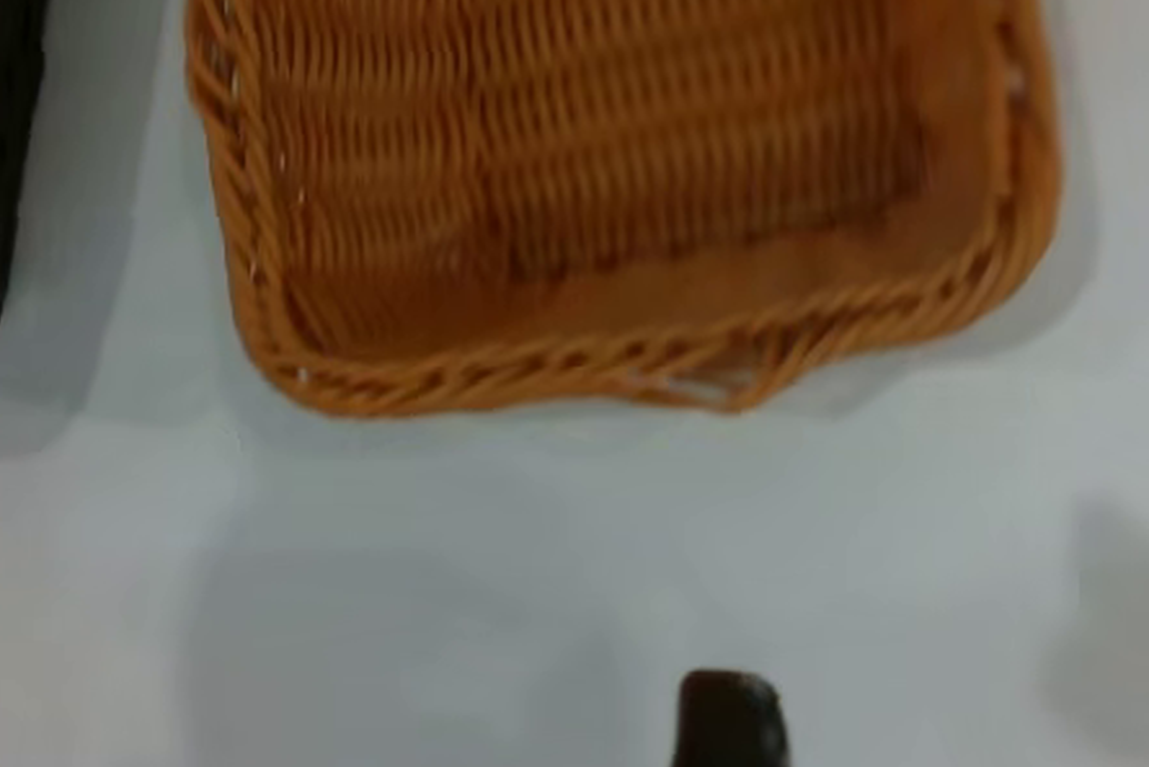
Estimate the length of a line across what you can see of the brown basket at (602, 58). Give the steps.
True span: about 21.2 cm
Edges: (189, 71), (1049, 57)
Apparent span = sqrt((1049 - 189)^2 + (71 - 57)^2) = 860 px
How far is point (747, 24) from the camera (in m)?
0.435
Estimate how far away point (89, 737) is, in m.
0.508
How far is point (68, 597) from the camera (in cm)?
51.2
